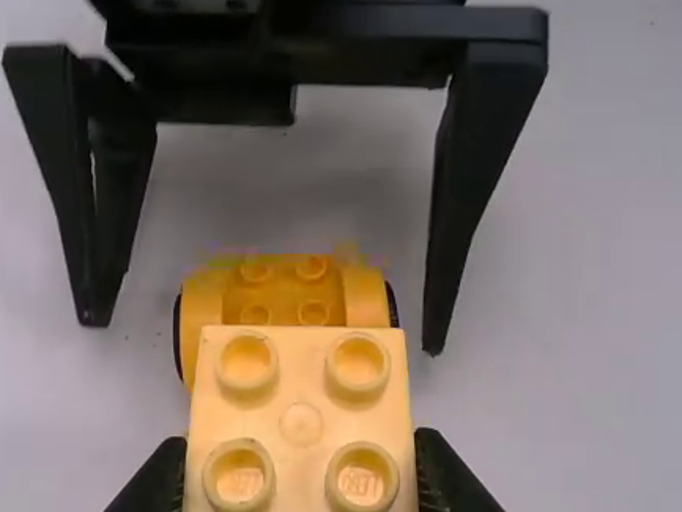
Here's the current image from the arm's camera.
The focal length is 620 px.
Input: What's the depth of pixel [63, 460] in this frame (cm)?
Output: 16.8
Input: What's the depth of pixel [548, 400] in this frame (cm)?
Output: 18.5
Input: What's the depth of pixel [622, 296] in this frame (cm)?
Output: 20.6
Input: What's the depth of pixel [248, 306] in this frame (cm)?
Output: 17.1
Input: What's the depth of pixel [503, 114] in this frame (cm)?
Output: 14.7
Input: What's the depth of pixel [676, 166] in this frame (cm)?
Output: 24.1
